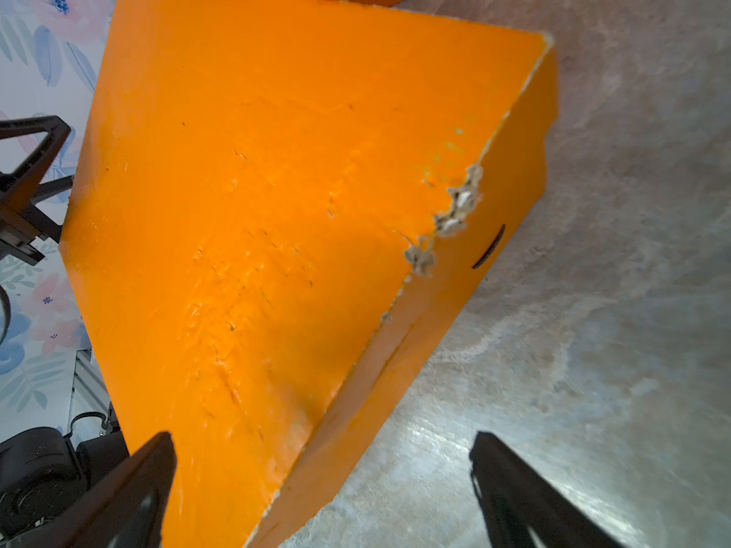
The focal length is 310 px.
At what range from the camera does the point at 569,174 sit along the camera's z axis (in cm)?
17.8

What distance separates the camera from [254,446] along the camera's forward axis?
11.8cm

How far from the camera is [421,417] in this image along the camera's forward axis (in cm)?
20.8

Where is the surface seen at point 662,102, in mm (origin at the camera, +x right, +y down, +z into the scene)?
(139, -76, 163)

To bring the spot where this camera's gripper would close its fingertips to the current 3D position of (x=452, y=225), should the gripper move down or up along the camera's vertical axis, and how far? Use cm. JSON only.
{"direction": "up", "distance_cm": 6.4}

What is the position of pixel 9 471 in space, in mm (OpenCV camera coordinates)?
(-361, 188, 271)

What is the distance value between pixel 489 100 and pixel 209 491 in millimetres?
173

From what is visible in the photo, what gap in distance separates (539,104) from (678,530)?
0.181 metres

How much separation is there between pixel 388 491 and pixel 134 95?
32.0 cm

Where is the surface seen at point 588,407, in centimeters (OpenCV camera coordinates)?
(11.0, 6.2, 16.8)

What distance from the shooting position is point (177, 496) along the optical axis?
0.140 m

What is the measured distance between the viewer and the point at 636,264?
0.163m

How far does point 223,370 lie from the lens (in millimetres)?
132

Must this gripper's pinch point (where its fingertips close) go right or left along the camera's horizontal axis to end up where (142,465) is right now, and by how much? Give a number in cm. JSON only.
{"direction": "left", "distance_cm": 4.7}

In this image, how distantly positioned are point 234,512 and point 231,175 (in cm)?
13.6

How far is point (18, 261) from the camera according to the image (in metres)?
0.467

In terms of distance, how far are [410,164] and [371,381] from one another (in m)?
0.078

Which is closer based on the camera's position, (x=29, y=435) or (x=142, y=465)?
(x=142, y=465)

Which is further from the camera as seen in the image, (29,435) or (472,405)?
(29,435)

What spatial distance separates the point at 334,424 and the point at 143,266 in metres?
0.155

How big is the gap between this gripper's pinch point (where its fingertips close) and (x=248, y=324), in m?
0.059

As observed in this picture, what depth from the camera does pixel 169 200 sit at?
0.555 feet

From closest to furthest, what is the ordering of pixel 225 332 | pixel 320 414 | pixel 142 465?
1. pixel 142 465
2. pixel 320 414
3. pixel 225 332

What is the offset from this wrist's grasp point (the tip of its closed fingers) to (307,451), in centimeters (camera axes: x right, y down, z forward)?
(-1.1, 1.0, 1.6)

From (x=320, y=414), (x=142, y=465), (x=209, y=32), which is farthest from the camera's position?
(x=209, y=32)

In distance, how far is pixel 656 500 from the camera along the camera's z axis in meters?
0.155

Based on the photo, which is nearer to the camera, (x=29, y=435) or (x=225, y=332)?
(x=225, y=332)
